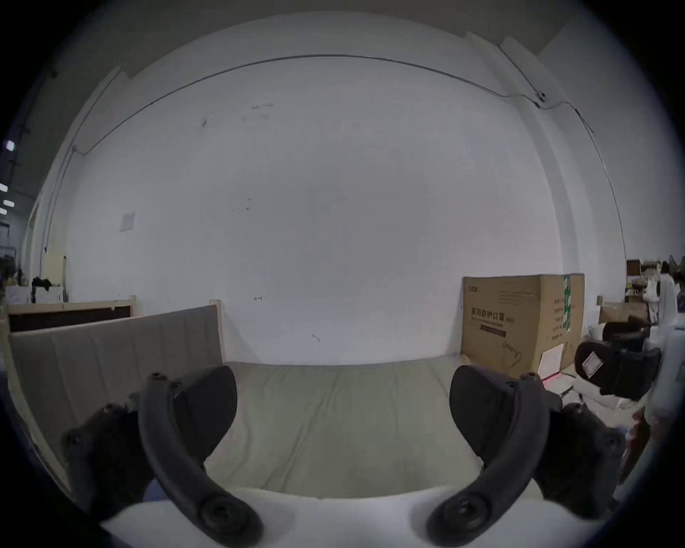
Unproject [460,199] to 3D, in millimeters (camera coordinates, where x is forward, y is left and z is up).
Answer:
(1168, -799, 511)

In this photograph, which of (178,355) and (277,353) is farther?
(277,353)

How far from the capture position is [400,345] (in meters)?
1.121

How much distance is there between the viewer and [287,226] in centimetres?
112.4

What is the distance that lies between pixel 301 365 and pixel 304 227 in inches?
31.14

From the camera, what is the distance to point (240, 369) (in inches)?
37.38

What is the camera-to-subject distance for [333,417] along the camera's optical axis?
589mm

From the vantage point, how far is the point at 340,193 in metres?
1.144

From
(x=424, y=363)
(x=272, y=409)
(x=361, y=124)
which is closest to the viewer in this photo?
(x=272, y=409)

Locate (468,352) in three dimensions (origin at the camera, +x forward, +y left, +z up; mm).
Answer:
(1046, -780, -483)

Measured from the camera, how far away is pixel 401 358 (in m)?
1.116

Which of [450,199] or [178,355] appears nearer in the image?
[178,355]

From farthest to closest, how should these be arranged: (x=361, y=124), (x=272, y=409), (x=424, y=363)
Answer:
1. (x=361, y=124)
2. (x=424, y=363)
3. (x=272, y=409)

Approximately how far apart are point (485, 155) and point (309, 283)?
166.3cm

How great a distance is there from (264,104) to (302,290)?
4.915 ft

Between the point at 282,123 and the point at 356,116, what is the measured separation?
534 mm

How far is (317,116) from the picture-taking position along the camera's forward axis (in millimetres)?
1160

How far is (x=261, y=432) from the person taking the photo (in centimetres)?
47.9

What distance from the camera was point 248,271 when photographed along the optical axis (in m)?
1.102

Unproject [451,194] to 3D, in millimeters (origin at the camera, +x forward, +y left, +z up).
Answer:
(1167, -727, 541)

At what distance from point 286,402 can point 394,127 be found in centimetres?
172.8

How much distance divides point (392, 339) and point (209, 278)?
1177 millimetres

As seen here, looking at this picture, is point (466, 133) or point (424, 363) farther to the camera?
point (466, 133)
